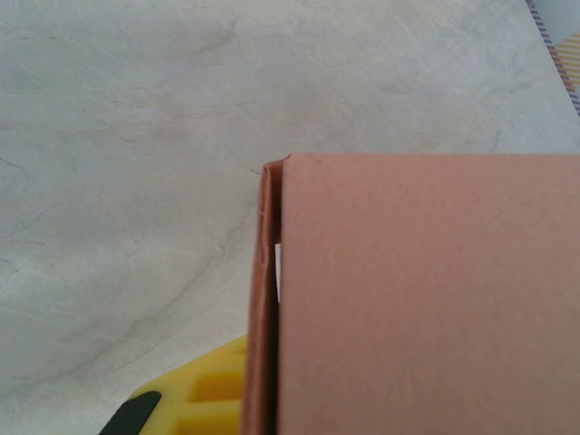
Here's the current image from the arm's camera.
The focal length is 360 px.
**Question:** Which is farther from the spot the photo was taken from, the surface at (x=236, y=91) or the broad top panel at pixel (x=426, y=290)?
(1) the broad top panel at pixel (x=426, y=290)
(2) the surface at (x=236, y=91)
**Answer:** 2

